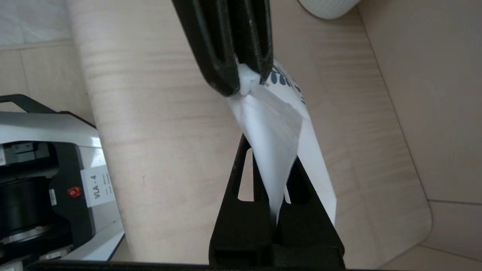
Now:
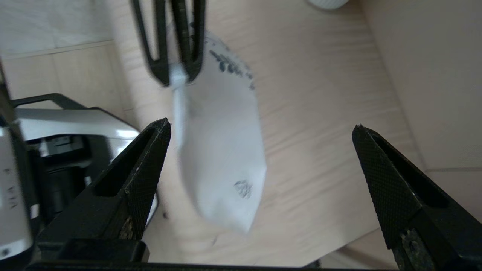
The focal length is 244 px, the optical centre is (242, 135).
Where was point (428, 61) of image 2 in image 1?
[435, 82]
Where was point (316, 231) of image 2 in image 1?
out of view
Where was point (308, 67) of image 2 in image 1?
[303, 82]
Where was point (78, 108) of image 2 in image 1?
[45, 112]
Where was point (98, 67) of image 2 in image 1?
[73, 67]
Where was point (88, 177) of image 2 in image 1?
[52, 190]
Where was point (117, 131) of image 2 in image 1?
[89, 139]
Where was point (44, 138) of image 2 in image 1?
[2, 145]
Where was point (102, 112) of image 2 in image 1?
[73, 118]
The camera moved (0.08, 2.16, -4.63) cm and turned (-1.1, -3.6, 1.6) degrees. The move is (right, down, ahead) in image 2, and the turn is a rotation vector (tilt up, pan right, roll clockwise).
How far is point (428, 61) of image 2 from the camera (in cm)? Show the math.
Match in image 1: (435, 82)
Lens distortion: small
With the camera's turn undone = (435, 82) rotated by (1.1, 3.6, -1.6) degrees = (461, 68)
Parallax in x = 461 - 428 = 33 px
Pixels from centre = 461 - 242 = 219 px
Depth = (focal length * move right - pixels from centre * move ahead) / parallax = (244 * 0.08 - 219 * (-4.63)) / 33 = (19.52 - (-1013.97)) / 33 = 1033.49 / 33 = 31.3 cm
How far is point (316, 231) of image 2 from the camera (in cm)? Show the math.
Match in image 1: out of view, so can't triangulate
Depth ~ 28.2 cm
